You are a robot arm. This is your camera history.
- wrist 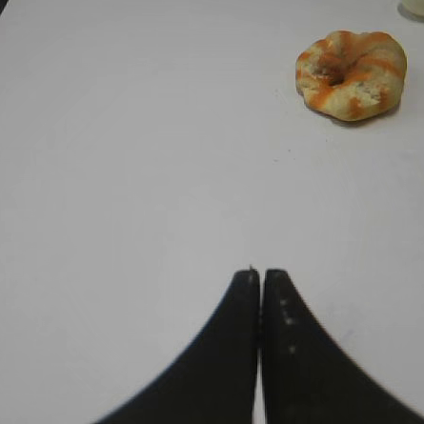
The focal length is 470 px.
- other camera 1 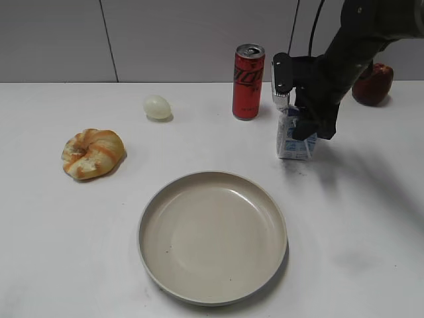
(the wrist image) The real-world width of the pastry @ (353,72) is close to 94 mm.
